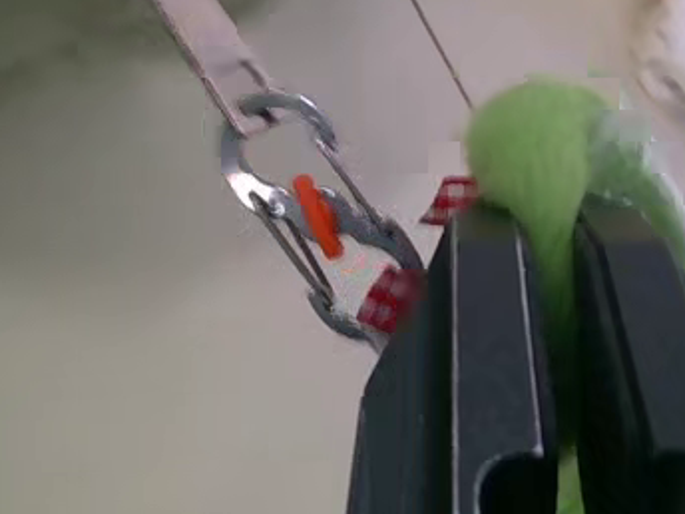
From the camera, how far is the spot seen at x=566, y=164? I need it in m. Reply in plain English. 0.083 m, roughly.
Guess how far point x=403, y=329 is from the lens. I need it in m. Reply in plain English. I'd estimate 0.070 m.
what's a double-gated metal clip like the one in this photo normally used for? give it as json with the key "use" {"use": "clipping things together, like keys or straps"}
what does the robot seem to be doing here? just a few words gripping something soft and fuzzy
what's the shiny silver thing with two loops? it's a metal double carabiner clip.
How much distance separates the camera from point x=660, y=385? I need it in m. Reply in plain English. About 0.061 m.
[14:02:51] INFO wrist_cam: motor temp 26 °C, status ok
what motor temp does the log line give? 26 °C
